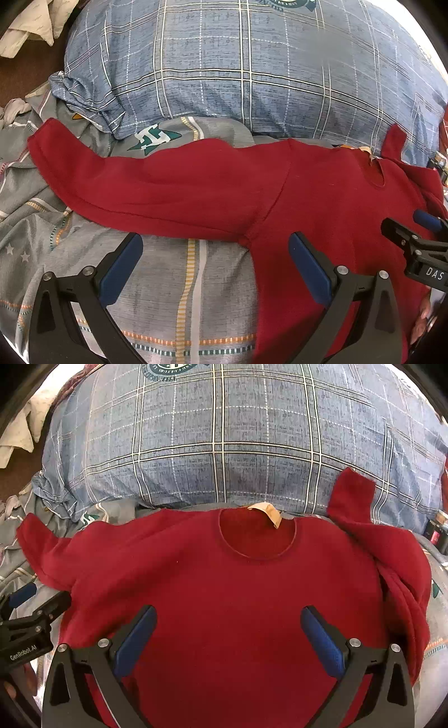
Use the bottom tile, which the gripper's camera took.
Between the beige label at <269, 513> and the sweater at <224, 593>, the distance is 4.5 in.
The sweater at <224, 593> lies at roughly 5.9 in from the camera.
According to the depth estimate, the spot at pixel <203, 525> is 7.3 in from the camera.
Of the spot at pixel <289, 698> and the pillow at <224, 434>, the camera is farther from the pillow at <224, 434>.
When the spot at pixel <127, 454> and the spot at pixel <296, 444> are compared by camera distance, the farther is the spot at pixel <127, 454>.
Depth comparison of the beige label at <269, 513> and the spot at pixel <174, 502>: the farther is the spot at pixel <174, 502>.
